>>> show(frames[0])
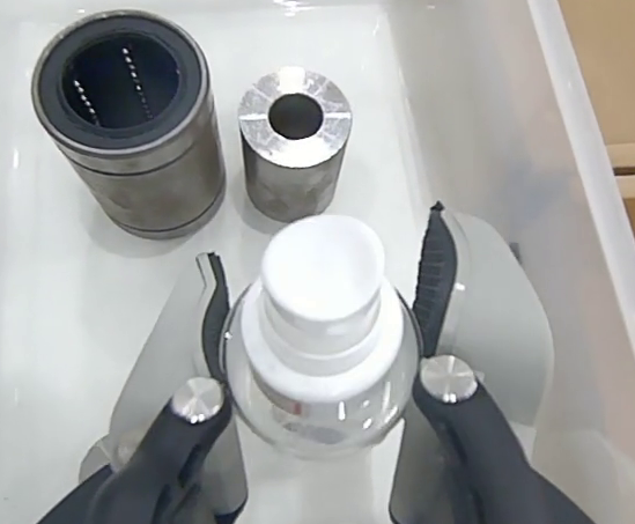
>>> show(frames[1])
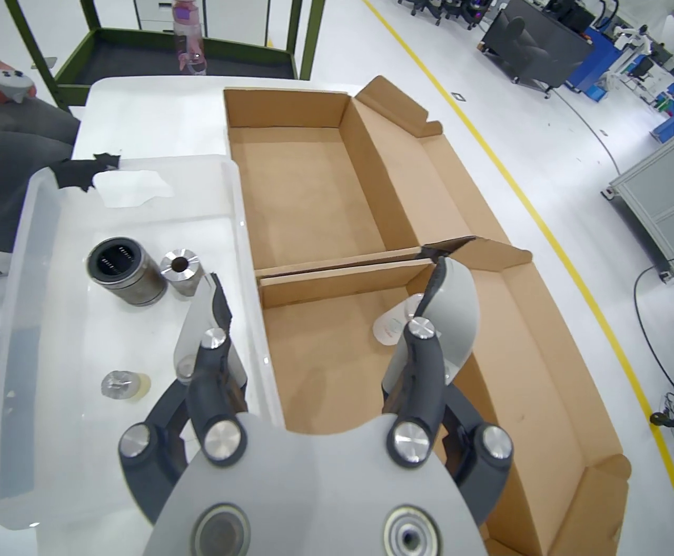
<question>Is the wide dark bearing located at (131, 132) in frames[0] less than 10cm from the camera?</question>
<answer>No.</answer>
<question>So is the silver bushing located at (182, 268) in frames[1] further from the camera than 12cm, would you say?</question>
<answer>Yes.</answer>
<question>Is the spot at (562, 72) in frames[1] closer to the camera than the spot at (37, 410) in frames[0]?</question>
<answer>No.</answer>
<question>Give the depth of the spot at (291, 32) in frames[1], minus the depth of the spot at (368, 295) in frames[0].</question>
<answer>74.1cm.</answer>
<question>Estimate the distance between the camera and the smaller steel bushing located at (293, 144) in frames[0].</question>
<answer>18.5cm.</answer>
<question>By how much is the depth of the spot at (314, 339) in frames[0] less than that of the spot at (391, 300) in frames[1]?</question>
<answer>26.6cm.</answer>
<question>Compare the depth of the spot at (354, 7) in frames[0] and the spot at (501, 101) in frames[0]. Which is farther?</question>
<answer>The spot at (354, 7) in frames[0].</answer>
